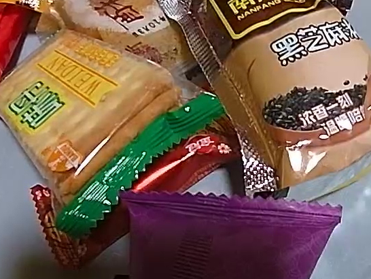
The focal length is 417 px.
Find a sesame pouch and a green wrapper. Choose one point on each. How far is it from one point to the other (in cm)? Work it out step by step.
Sesame pouch: pixel (311, 76), depth ≈ 12.9 cm
Green wrapper: pixel (141, 164), depth ≈ 12.1 cm
Offset across the image ≈ 6.0 cm
Depth offset = 12.9 − 12.1 = 0.8 cm
Total distance = √(offset across the image² + depth offset²) = √(6.0² + 0.8²) = 6.1 cm
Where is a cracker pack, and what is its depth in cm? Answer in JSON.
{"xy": [80, 110], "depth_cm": 12.9}
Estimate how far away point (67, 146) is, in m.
0.121
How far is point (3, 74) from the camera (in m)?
0.194
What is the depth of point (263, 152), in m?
0.127
